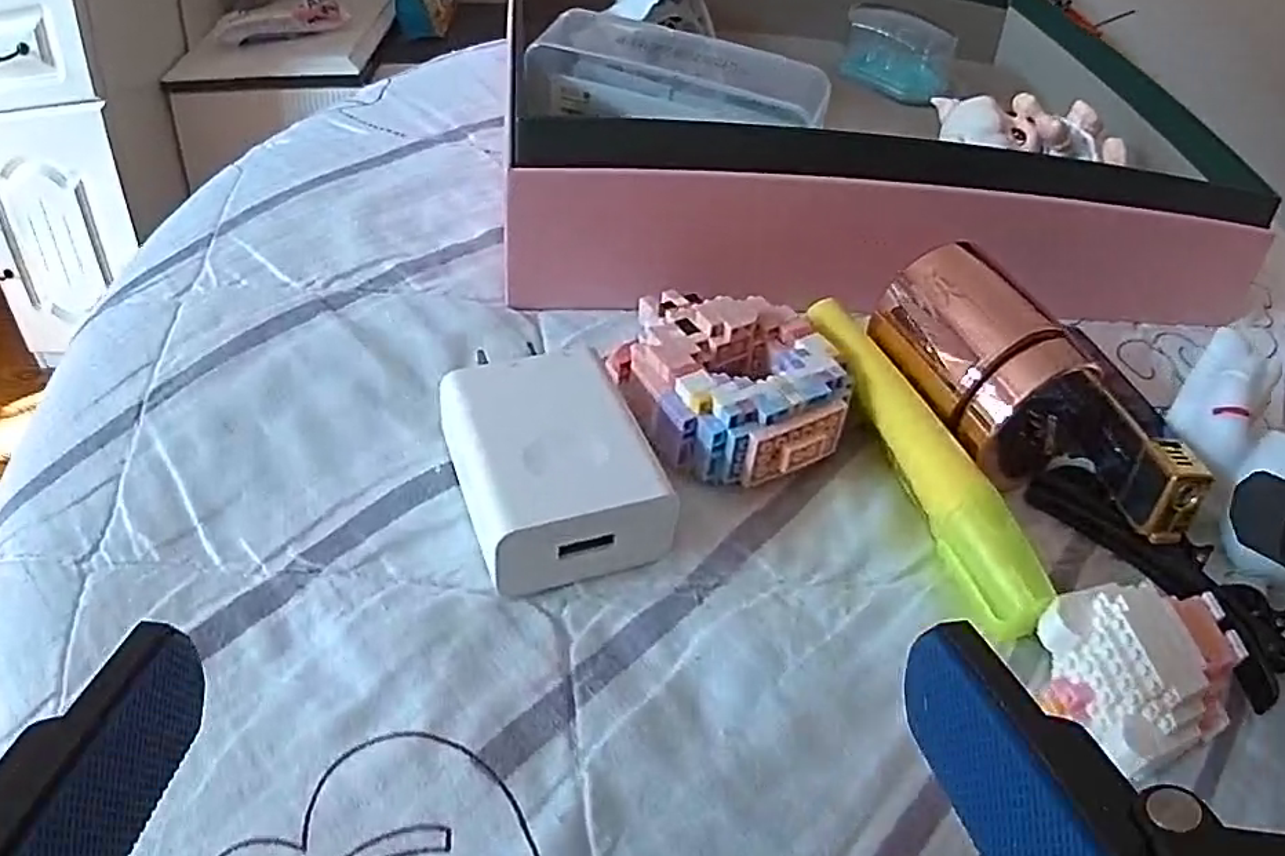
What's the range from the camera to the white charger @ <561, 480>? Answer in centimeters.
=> 17.0
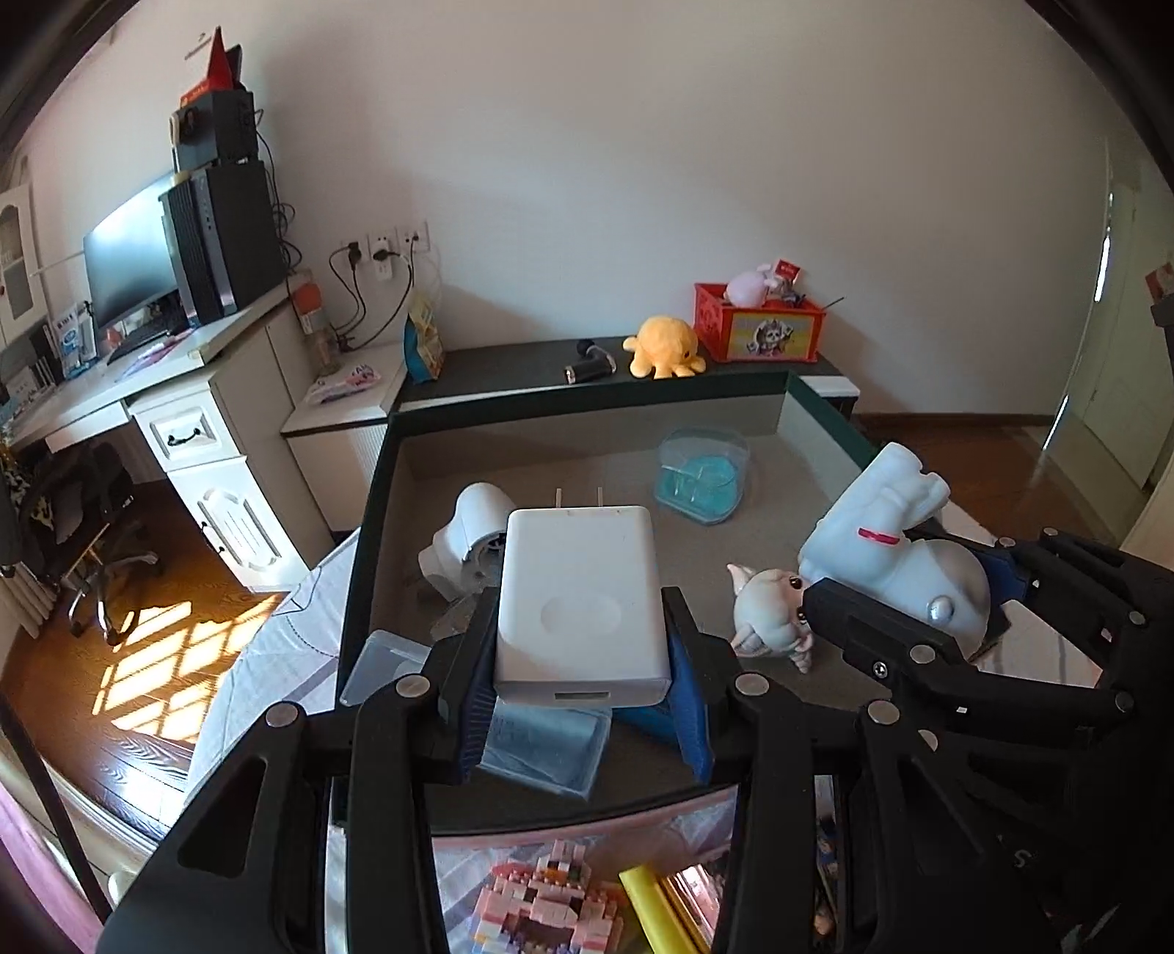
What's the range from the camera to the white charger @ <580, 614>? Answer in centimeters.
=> 10.2
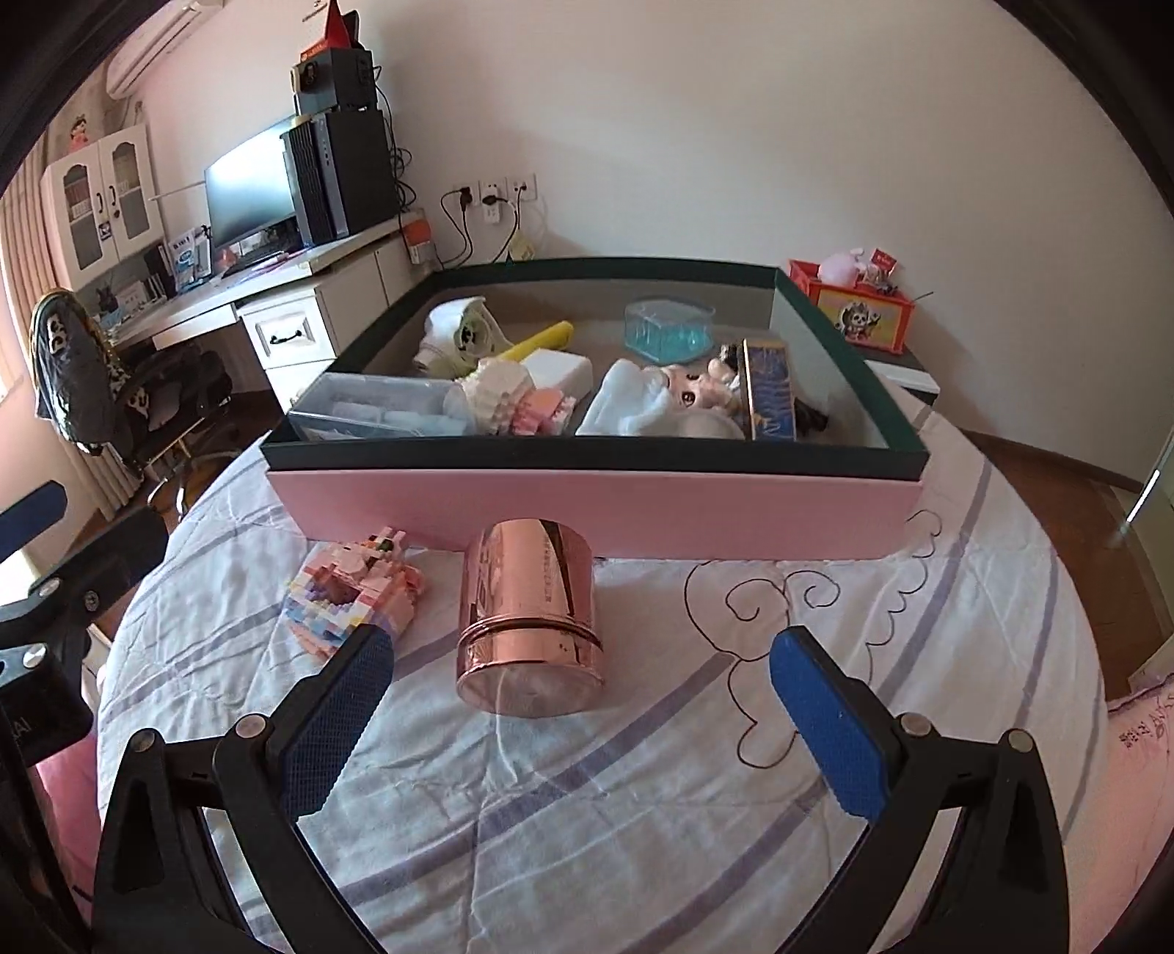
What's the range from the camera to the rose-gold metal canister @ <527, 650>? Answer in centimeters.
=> 11.5
